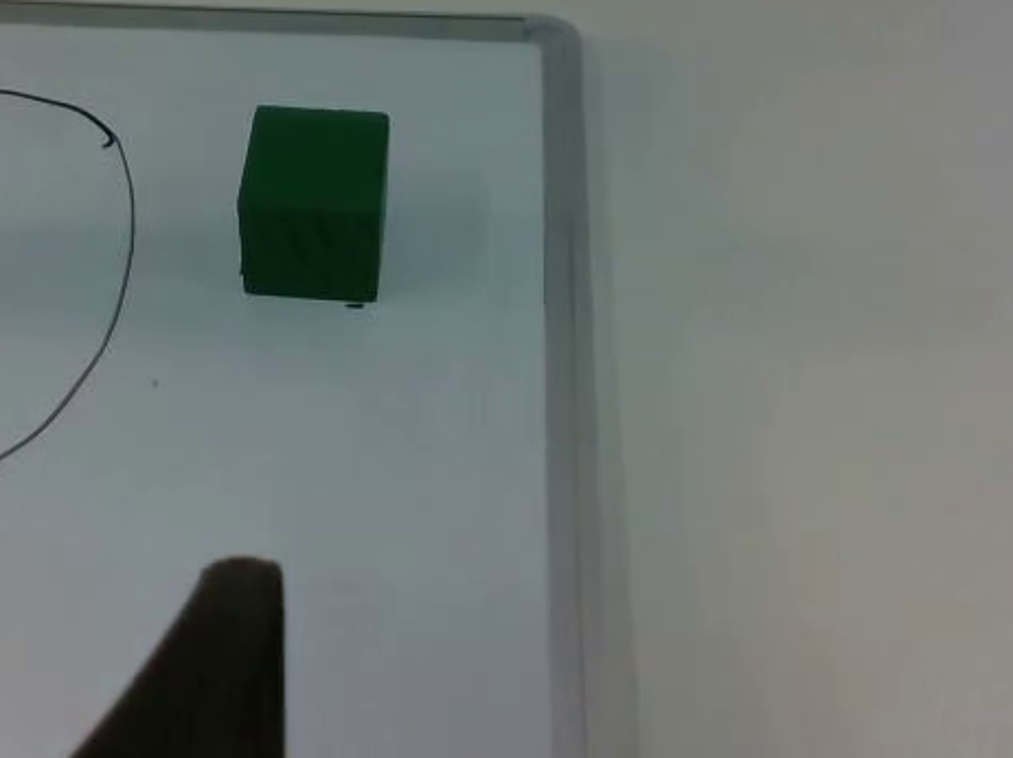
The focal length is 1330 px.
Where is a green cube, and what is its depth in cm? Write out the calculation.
Pixel: (312, 196)
Endpoints: (305, 296), (317, 110)
Size in pixels = √((317 − 305)² + (296 − 110)²) = 186 px
True size ≈ 6.7 cm
Depth = focal length × true size / size in pixels = 1330 × 6.7 / 186 = 47.9 cm
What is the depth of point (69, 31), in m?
0.592
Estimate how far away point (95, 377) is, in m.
0.465
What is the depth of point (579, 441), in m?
0.443
